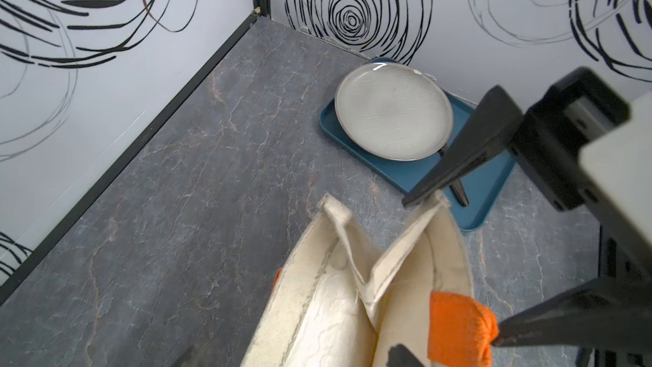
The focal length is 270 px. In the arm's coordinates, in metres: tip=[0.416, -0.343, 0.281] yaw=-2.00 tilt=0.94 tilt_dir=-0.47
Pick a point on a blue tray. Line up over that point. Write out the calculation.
Blue tray: pixel (407, 178)
Spot straight below the gripper: (291, 349)
Gap right in the image ~ 0.190 m
Gap up in the image ~ 0.228 m
Image right, in the arm's axes = (cos(yaw), sin(yaw)) = (cos(-2.00), sin(-2.00)) = (-0.416, -0.909)
Image up, in the arm's axes = (-sin(yaw), cos(yaw)) = (0.909, -0.416)
Move = gap right * image right + gap up * image up = 0.190 * (-0.416, -0.909) + 0.228 * (0.909, -0.416) = (0.128, -0.268) m
Target = tip + move = (0.416, -0.343) + (0.128, -0.268) = (0.544, -0.611) m
Distance to move = sqrt(0.128**2 + (-0.268)**2) = 0.297 m
Already lined up (within 0.02 m)? 0.297 >= 0.02, so no
